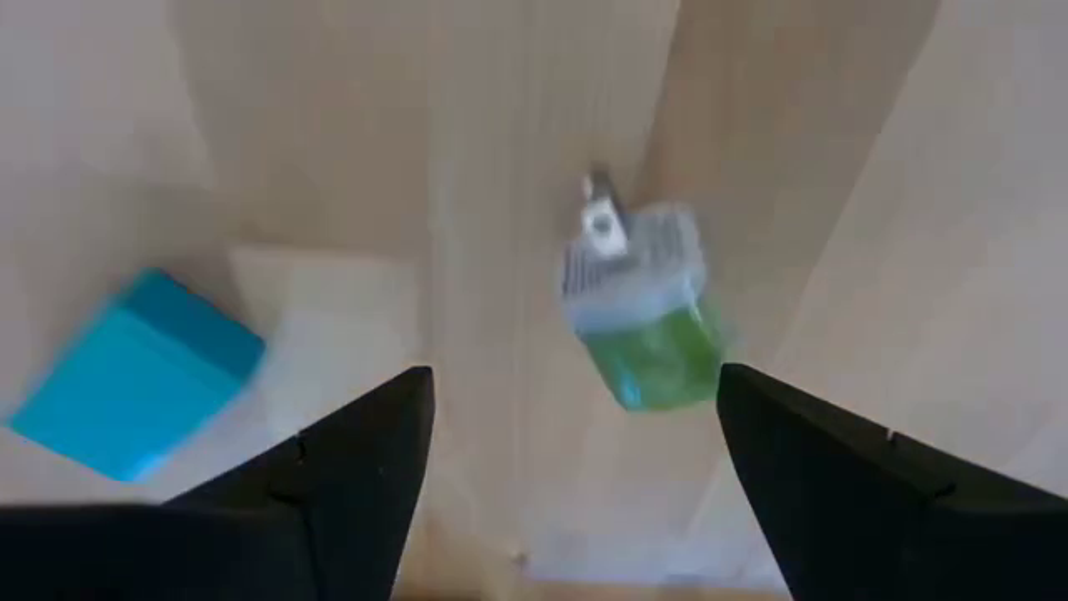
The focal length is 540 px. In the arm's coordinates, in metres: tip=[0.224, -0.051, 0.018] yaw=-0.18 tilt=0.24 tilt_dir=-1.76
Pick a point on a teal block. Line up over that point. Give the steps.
Teal block: at (136, 376)
Going straight down, the gripper lands at: (581, 366)
Error right in the image ≈ -0.108 m
Error up in the image ≈ -0.012 m
Image right, in the arm's axes = (cos(yaw), sin(yaw)) = (cos(-0.18), sin(-0.18)) = (0.984, -0.179)
Image up, in the arm's axes = (-sin(yaw), cos(yaw)) = (0.179, 0.984)
Move = error right · image right + error up · image up = -0.108 · (0.984, -0.179) + (-0.012) · (0.179, 0.984) = (-0.108, 0.008) m
Goal = tip + move = (0.224, -0.051) + (-0.108, 0.008) = (0.116, -0.043) m
Length of the move = √((-0.108)² + 0.008²) = 0.108 m
Lined up before the move (within 0.02 m)? 0.108 ≥ 0.02, so no
